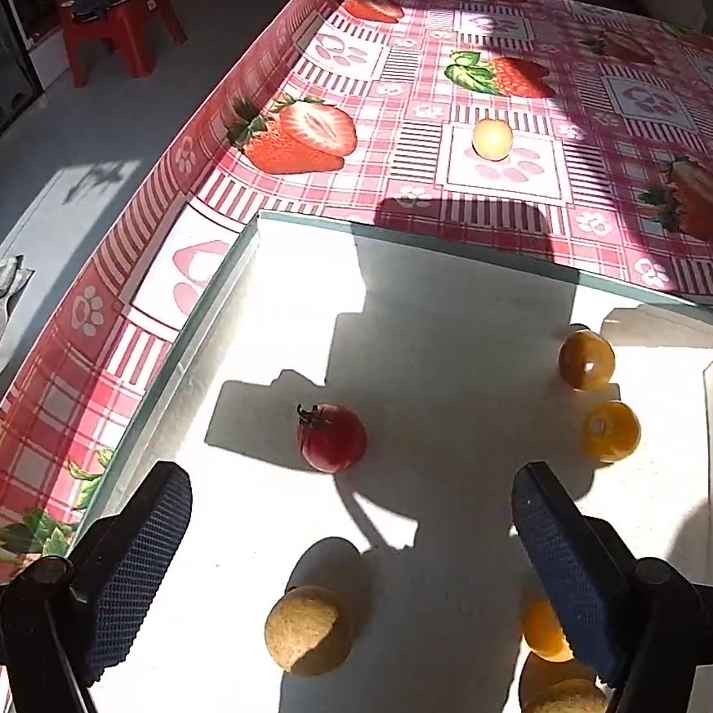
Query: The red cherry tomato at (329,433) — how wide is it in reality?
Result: 0.9 in wide.
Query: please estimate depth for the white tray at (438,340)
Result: That's 7.7 in.
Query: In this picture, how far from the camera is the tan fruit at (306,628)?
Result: It's 4.6 in away.
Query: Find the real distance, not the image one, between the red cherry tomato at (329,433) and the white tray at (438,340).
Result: I'd say 2.5 in.
